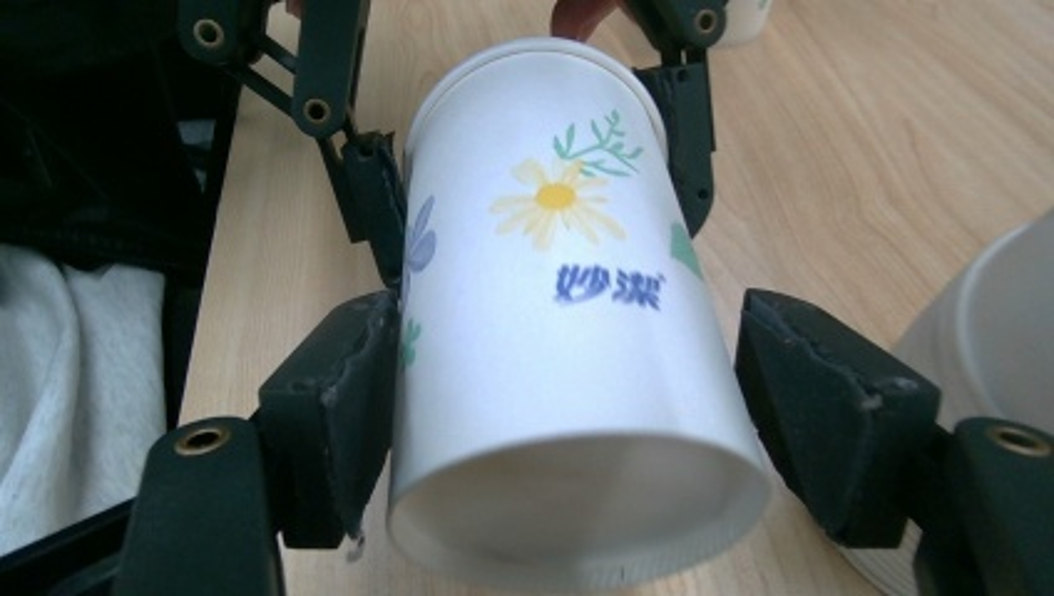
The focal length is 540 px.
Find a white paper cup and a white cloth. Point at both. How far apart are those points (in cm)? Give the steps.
White paper cup: at (637, 423), depth ≈ 6.5 cm
White cloth: at (83, 378), depth ≈ 24.5 cm
Difference in the image plane ≈ 21.7 cm
Depth difference = 24.5 - 6.5 = 18.0 cm
Distance = √(difference in the image plane² + depth difference²) = √(21.7² + 18.0²) = 28.2 cm
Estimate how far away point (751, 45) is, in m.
0.303
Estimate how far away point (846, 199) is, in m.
0.236
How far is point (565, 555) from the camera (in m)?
0.097
